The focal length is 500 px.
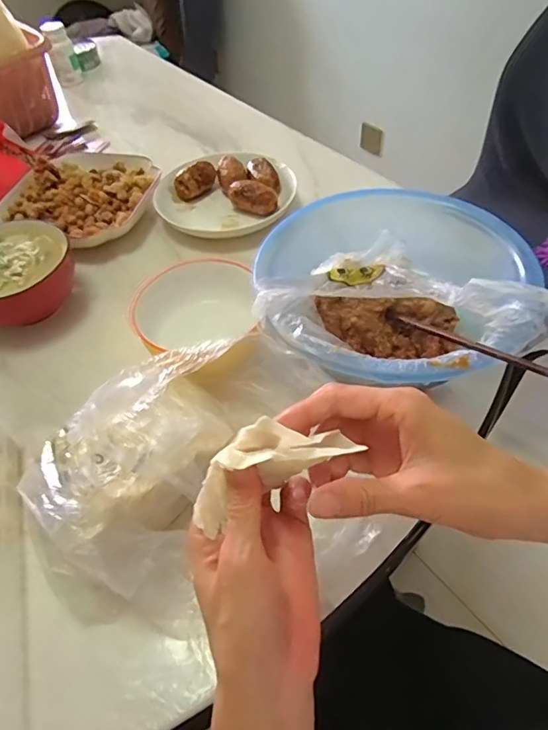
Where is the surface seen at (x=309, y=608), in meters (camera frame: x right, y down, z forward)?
(0.019, 0.132, 0.272)

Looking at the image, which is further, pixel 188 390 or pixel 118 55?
pixel 118 55

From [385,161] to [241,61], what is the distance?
73.9cm

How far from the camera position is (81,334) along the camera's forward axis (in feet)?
1.773

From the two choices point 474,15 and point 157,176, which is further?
point 474,15

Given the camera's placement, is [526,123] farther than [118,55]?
Yes

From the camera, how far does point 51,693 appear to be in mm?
327

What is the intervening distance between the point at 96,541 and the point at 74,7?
220.2cm

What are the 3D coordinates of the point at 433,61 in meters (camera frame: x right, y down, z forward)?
(0.434, -0.827, 1.361)

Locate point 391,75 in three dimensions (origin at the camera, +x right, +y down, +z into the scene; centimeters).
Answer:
(34.3, -84.8, 146.4)

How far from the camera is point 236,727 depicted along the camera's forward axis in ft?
0.792

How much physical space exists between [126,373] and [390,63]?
4.786 feet

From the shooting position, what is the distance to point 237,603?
242 mm

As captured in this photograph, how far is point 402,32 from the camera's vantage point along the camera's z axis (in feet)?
4.514

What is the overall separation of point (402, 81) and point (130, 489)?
59.76 inches

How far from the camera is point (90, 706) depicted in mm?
321

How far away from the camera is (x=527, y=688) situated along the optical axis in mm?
506

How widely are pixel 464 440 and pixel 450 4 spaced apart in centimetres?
138.2

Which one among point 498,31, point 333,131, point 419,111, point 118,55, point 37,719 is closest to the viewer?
point 37,719

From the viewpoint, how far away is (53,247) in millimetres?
526

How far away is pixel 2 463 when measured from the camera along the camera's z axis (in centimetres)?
40.6

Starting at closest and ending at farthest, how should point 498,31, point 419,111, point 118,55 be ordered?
1. point 118,55
2. point 498,31
3. point 419,111

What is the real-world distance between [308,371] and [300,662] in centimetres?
21.2
